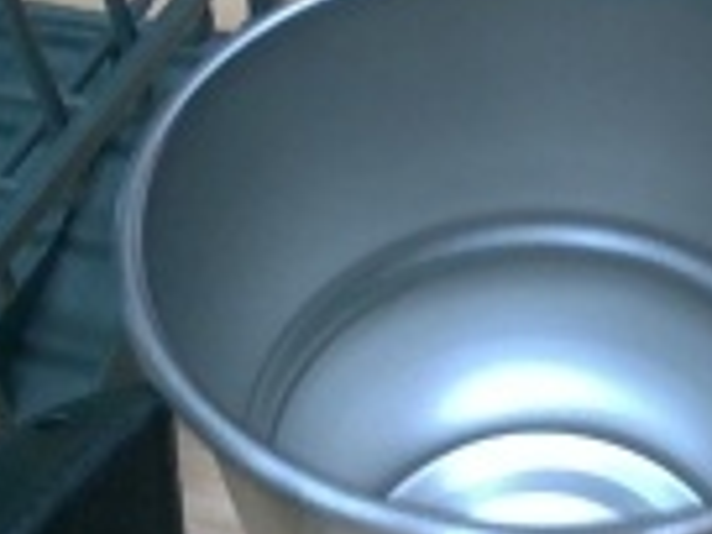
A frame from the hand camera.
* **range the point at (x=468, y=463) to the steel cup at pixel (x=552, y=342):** 0.019 metres
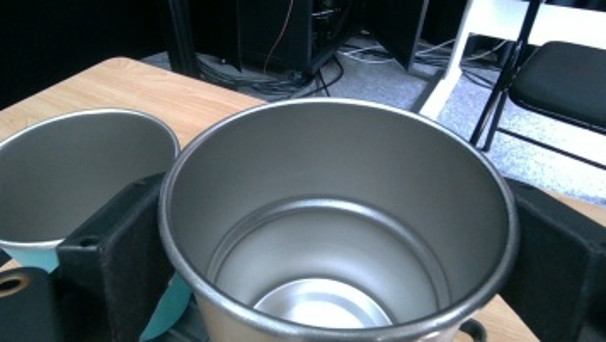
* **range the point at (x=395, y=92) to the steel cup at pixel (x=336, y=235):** 1.695 metres
